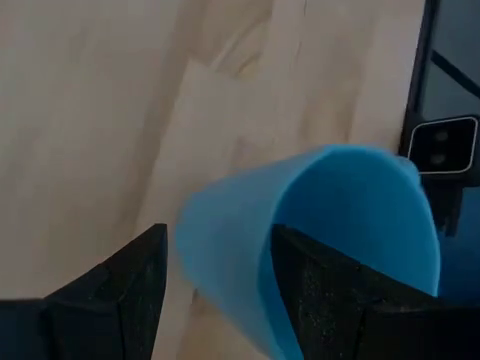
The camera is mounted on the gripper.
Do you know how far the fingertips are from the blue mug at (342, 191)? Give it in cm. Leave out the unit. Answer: 7.0
